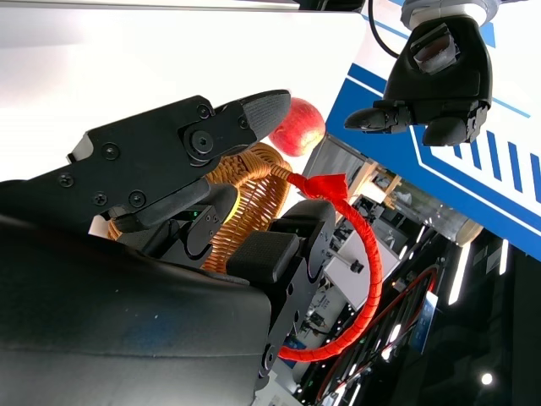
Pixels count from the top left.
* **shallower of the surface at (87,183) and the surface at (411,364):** surface at (87,183)
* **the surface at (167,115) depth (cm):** 7.9
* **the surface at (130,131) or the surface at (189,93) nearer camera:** surface at (130,131)
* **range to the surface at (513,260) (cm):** 386.4
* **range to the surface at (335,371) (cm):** 517.3
